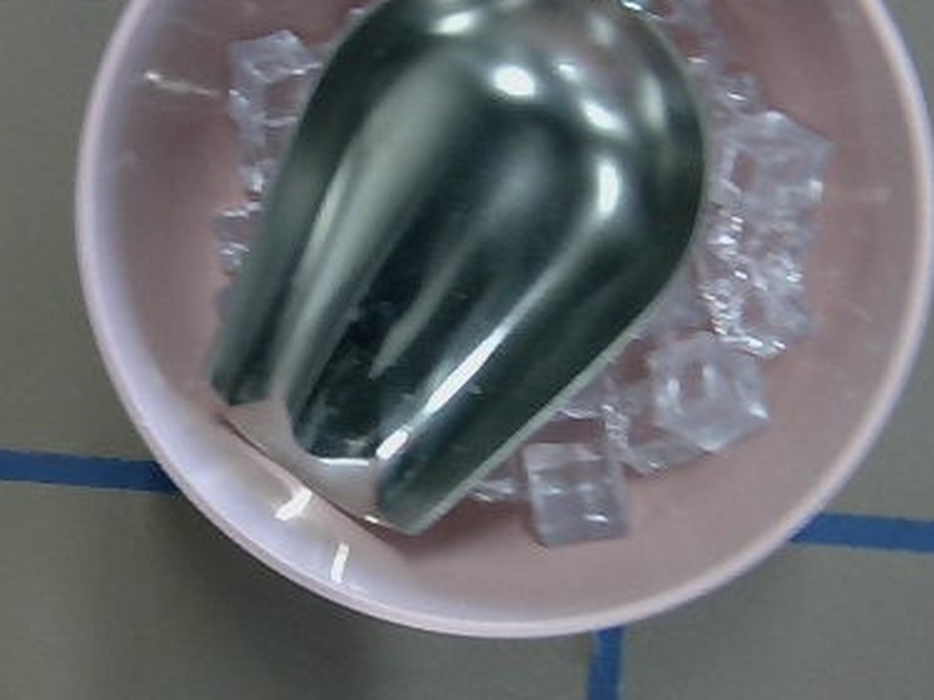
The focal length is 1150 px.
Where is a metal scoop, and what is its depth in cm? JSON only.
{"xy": [481, 210], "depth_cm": 27.9}
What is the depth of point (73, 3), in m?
0.386
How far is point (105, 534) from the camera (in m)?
0.379
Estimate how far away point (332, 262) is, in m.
0.293
